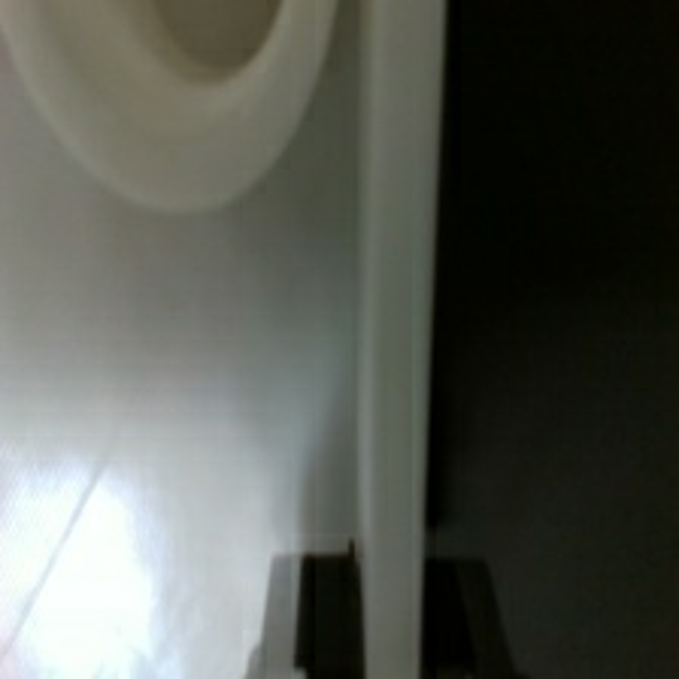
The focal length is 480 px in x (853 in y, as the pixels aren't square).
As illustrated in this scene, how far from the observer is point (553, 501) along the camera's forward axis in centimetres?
12.0

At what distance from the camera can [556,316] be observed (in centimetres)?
11.1

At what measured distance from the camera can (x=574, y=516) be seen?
0.122 m

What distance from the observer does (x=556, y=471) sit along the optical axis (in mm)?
119

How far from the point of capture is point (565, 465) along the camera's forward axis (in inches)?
4.67
